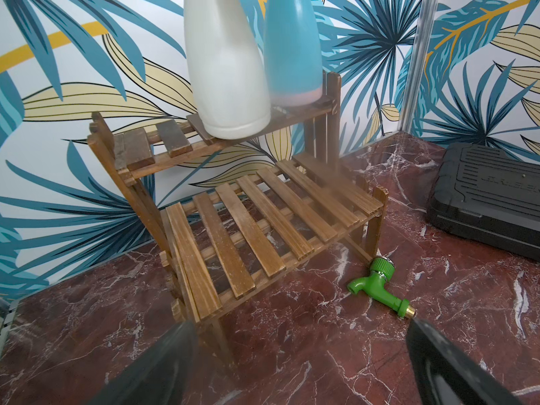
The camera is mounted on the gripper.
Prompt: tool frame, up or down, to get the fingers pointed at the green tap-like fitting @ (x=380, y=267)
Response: down

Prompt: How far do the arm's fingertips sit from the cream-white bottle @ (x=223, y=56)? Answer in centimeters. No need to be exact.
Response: about 22 centimeters

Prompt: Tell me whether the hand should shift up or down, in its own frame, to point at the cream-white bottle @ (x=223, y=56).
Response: up

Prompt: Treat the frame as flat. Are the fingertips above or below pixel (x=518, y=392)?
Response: above

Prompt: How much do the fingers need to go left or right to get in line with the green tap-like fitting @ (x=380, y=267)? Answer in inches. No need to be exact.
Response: right 6 inches

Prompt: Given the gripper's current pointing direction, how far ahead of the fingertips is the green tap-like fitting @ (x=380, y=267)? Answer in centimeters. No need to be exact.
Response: about 24 centimeters

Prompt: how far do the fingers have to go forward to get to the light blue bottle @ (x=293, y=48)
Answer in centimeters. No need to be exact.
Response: about 27 centimeters

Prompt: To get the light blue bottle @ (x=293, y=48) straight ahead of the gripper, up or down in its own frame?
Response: up

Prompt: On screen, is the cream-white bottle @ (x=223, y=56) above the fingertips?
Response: yes

